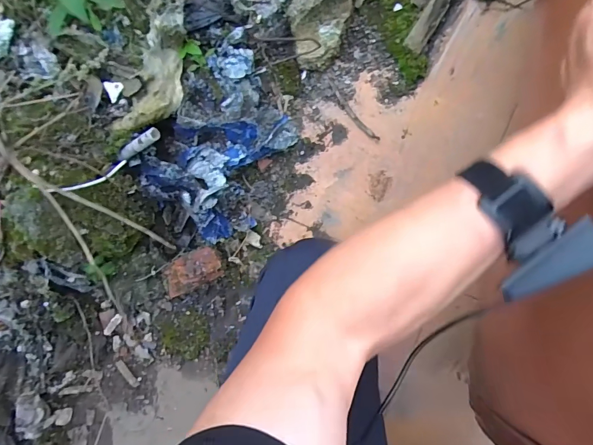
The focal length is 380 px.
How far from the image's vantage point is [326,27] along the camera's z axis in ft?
2.168

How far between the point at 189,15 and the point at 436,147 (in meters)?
0.478

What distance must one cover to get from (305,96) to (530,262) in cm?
52.2

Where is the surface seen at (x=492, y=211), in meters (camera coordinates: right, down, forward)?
(0.125, -0.007, 0.249)

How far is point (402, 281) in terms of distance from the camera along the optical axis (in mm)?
258

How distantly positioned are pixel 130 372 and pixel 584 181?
71.0 centimetres

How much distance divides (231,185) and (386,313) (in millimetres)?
460

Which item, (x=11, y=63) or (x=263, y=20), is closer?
(x=11, y=63)

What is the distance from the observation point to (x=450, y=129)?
689 mm

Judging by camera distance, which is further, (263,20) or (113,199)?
(263,20)

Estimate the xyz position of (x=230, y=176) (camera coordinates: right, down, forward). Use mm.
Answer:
(-112, -78, 643)

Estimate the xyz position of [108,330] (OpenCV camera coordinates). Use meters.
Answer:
(-0.330, 0.189, 0.662)

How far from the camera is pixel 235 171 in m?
0.648

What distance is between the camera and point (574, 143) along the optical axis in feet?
0.788

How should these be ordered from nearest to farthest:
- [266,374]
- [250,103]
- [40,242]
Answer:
[266,374]
[40,242]
[250,103]

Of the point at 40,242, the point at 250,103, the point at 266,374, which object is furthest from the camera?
the point at 250,103

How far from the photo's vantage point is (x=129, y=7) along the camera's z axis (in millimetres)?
580

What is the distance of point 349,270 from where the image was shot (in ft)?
0.849

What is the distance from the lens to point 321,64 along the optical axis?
0.677 meters

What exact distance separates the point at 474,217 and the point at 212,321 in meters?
0.524

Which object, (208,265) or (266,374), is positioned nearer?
(266,374)

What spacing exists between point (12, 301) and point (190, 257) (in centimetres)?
28.9

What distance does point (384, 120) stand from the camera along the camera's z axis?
69.3 cm
